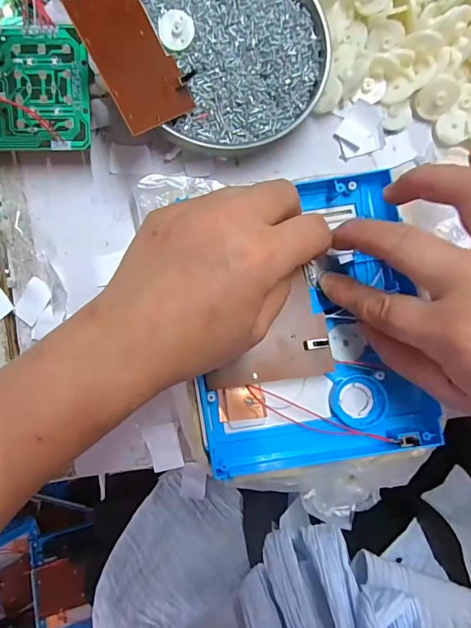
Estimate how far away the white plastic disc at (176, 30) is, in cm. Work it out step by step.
Edges: (176, 9), (176, 52)
Real size: about 2.8 cm
Apparent size = 52 - 9 = 43 px
Focal length: about 420 px
Distance = focal length * real size / apparent size = 420 * 2.8 / 43 = 27.3 cm
